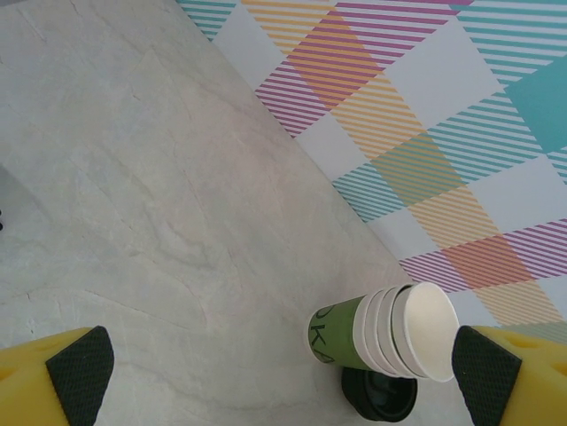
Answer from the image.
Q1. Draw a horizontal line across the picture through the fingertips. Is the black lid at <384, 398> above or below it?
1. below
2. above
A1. 1

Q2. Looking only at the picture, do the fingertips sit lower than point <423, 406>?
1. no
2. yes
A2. 1

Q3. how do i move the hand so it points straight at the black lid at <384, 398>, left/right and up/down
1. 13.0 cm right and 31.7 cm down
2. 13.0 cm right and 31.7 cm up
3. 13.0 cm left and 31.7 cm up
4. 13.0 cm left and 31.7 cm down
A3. 1

